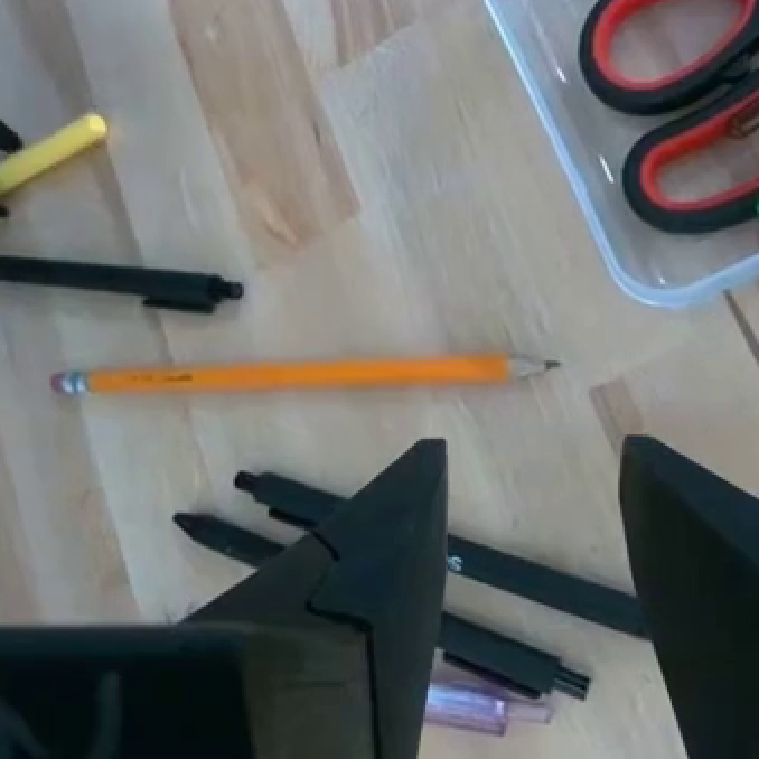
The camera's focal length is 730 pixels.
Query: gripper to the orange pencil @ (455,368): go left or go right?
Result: left
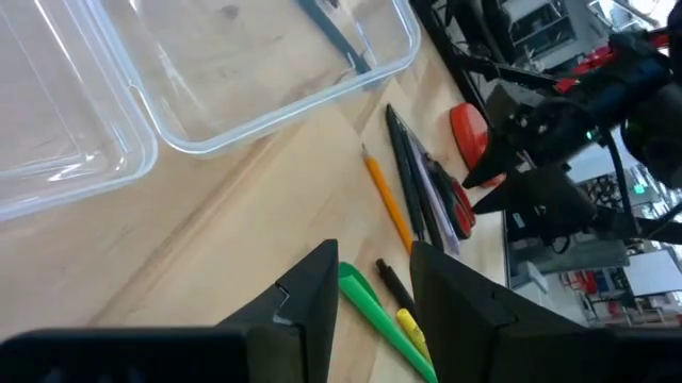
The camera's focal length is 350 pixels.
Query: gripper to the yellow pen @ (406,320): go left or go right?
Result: right
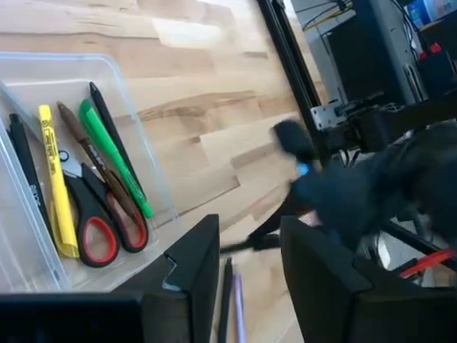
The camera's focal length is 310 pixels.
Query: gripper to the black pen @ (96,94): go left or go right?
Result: left
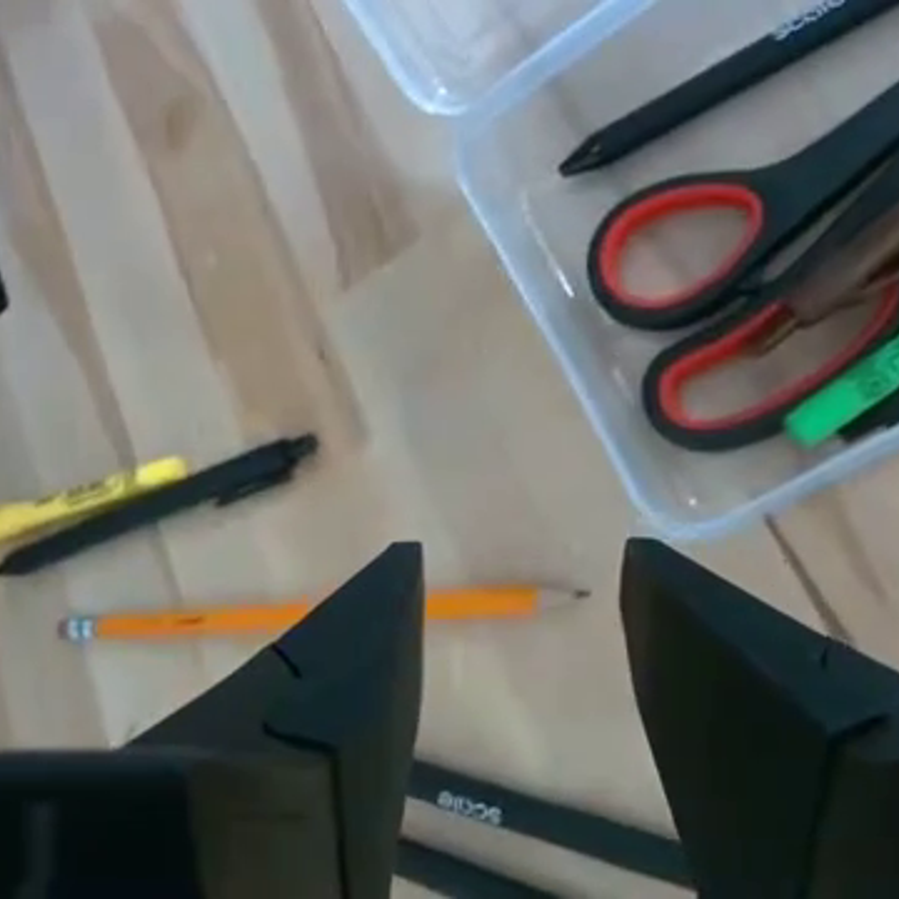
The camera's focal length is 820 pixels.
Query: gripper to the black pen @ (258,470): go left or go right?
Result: left
